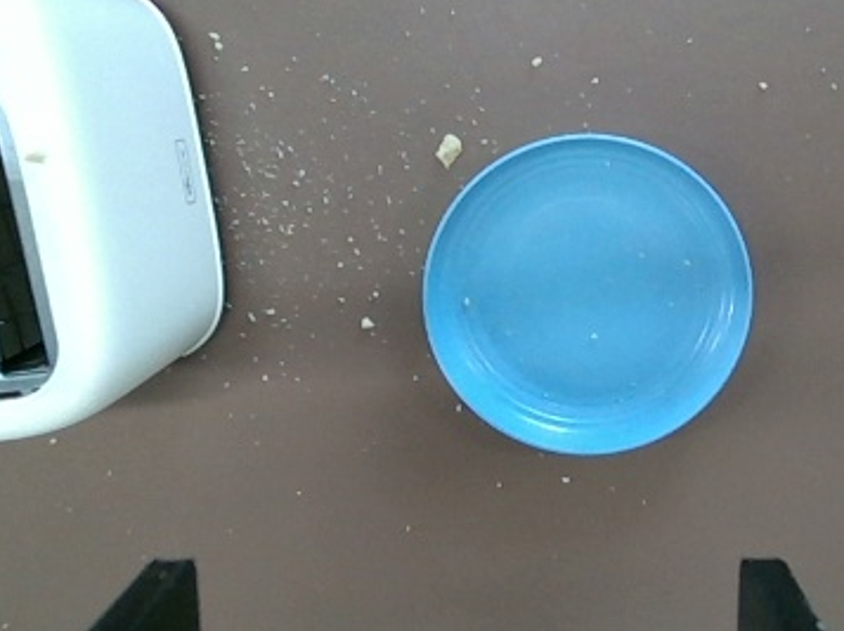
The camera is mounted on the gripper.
Q: Would the toaster survive a crop that discards the right half of the image? Format: JSON
A: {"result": "yes"}
Q: Rotating the image by a full turn, which half holds the toaster, left or right? Format: JSON
A: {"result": "left"}
